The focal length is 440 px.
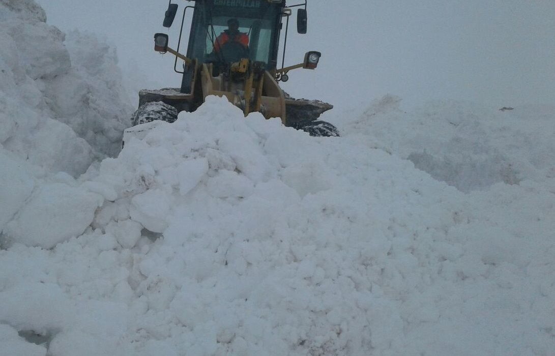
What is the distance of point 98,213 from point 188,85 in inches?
154

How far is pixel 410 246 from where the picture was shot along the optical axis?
3133 millimetres

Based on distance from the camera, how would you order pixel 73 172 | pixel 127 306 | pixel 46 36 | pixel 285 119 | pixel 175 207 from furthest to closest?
pixel 285 119 → pixel 46 36 → pixel 73 172 → pixel 175 207 → pixel 127 306

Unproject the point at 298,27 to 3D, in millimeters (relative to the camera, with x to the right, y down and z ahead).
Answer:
(298, -2156, 6281)

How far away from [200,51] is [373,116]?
4.21m

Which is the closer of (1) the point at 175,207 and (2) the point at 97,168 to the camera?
(1) the point at 175,207

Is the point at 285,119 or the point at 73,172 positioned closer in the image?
the point at 73,172

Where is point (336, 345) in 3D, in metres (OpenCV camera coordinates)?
(0.33, 0.95, 2.48)

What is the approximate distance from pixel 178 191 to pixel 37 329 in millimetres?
1304

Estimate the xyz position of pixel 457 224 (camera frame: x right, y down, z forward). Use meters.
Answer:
(1.44, 0.37, 3.52)

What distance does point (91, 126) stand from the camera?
5.29 metres

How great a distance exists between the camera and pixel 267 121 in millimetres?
4234

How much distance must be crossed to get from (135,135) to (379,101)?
706 cm

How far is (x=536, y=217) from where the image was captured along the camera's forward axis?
3734 mm

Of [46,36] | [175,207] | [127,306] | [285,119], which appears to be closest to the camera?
[127,306]

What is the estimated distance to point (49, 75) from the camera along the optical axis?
4.90 meters

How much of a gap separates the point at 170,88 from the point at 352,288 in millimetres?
5641

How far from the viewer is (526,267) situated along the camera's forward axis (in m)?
3.10

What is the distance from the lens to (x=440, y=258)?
3152 millimetres

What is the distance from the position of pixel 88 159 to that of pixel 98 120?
1.22 meters

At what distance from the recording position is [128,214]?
3.01m

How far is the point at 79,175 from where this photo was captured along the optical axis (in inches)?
163

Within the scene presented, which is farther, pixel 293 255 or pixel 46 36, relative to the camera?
pixel 46 36
